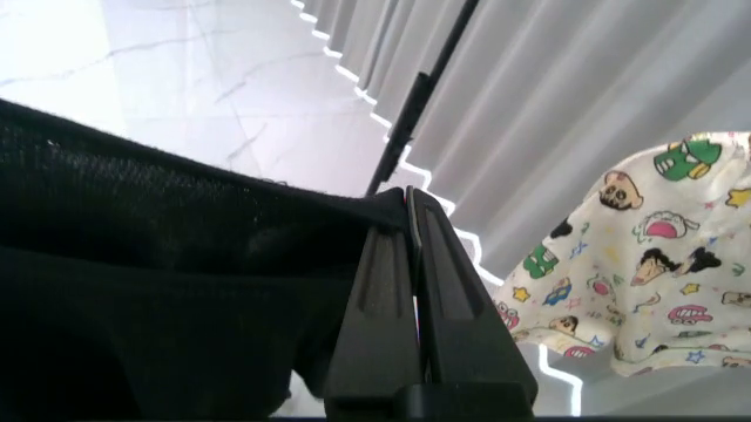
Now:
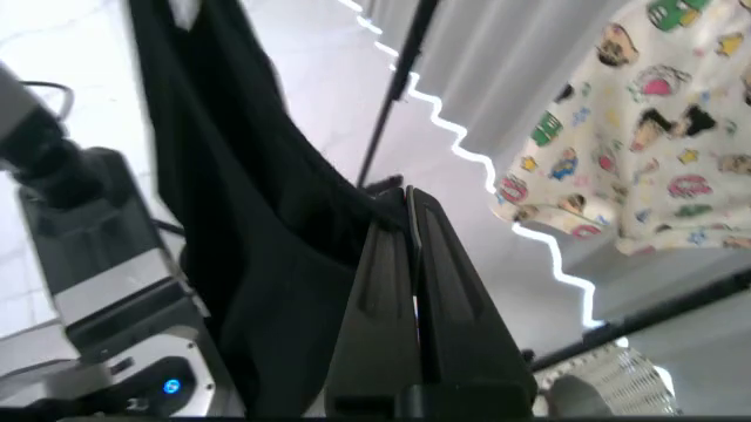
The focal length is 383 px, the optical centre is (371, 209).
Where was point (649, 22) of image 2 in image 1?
[655, 172]
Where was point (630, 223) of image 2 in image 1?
[628, 348]
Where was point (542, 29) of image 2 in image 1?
[533, 120]
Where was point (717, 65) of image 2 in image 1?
[726, 214]
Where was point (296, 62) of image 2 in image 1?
[290, 127]
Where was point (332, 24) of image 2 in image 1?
[330, 92]
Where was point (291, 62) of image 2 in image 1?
[285, 127]
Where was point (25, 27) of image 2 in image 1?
[19, 74]
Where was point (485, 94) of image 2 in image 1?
[475, 174]
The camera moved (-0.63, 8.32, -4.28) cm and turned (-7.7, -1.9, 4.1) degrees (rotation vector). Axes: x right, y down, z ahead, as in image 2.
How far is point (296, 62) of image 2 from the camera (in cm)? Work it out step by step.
Same point in image 1: (290, 127)
Lens distortion: small
Without the rotation = (290, 127) rotated by (7.7, 1.9, -4.1) degrees = (293, 78)
Parallax in y = 78 − 62 = 16 px
Pixels from centre = 78 − 209 = -131 px
Depth = (focal length × move down − pixels from centre × move ahead) / parallax = (383 × 8.32 − (-131) × (-4.28)) / 16 = (3186.56 − 560.68) / 16 = 2625.88 / 16 = 164.1 cm
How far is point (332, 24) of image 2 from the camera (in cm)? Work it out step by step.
Same point in image 1: (330, 92)
Lens distortion: small
Without the rotation = (330, 92) rotated by (7.7, 1.9, -4.1) degrees = (330, 37)
Parallax in y = 37 − 24 = 13 px
Pixels from centre = 37 − 209 = -172 px
Depth = (focal length × move down − pixels from centre × move ahead) / parallax = (383 × 8.32 − (-172) × (-4.28)) / 13 = (3186.56 − 736.16) / 13 = 2450.4 / 13 = 188.5 cm
